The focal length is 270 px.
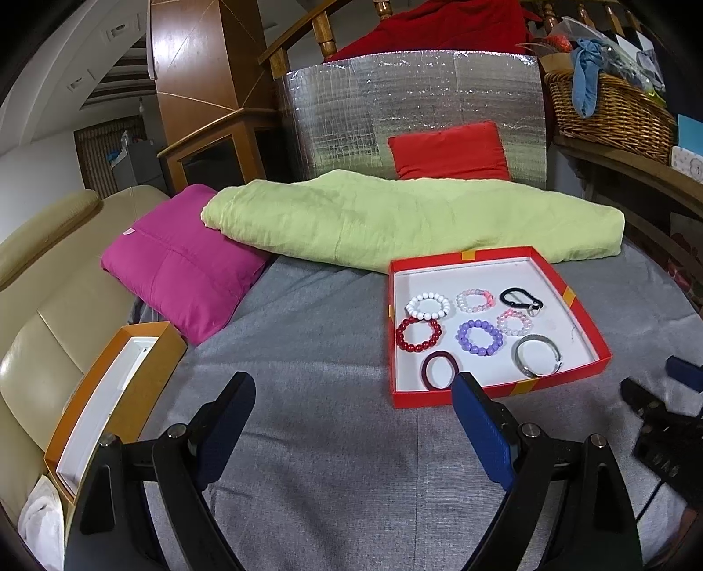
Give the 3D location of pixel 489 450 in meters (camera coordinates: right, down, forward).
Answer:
(0.045, 0.049, 0.070)

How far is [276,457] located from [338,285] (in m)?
0.307

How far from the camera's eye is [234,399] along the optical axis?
90 mm

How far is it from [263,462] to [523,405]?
0.891 feet

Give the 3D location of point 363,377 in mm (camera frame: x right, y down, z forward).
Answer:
(15, 88, 306)

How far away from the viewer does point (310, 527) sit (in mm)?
171

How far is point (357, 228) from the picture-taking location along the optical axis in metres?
0.453

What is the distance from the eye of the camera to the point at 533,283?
0.362m

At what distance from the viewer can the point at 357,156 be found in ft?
3.069

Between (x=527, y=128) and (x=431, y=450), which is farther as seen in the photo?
(x=527, y=128)

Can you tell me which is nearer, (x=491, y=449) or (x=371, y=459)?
(x=491, y=449)

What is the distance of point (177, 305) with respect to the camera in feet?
1.370

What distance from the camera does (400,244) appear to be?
44.7 cm

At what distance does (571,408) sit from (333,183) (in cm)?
69.1

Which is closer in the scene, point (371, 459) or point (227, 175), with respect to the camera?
point (371, 459)

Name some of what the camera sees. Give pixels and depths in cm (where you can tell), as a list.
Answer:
- pink cushion (185, 259): 44.9 cm
- orange box (112, 395)
- beige sofa (44, 281)

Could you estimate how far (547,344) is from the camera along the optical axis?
0.266m

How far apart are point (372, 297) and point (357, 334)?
3.40 inches
